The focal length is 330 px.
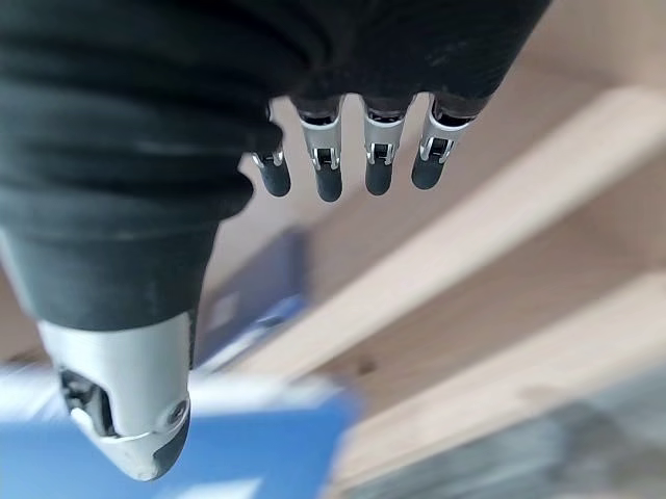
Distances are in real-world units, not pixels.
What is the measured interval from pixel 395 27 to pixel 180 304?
6.7cm

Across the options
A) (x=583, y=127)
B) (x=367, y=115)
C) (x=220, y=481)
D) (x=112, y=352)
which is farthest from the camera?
(x=583, y=127)

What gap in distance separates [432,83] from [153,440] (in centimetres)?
10.8

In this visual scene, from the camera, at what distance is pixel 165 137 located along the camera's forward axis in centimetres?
4.7

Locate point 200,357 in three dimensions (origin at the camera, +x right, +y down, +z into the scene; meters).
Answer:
(-0.220, 0.173, 0.630)

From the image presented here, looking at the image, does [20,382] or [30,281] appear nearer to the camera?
[30,281]

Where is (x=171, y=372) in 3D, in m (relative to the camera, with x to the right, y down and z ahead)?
(-0.033, 0.024, 0.076)

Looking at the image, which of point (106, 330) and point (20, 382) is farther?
point (20, 382)

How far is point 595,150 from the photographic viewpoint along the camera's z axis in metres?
0.252

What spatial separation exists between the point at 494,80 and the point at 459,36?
2.2 centimetres

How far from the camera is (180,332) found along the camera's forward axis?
72 mm

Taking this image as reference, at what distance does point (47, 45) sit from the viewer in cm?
3.9

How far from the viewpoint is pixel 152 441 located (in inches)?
3.19

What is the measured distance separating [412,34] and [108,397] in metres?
0.096

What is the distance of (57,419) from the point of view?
15.1cm

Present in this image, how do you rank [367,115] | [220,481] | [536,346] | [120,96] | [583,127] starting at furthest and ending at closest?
[536,346]
[583,127]
[220,481]
[367,115]
[120,96]

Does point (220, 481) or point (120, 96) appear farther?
point (220, 481)

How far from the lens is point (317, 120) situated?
13.0cm

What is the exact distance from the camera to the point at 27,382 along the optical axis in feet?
0.465

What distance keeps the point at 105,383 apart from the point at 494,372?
50.7 centimetres

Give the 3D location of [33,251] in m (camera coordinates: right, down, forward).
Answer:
(-0.045, -0.002, 0.052)

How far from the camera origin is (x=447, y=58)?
68 millimetres

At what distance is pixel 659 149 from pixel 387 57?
315 mm
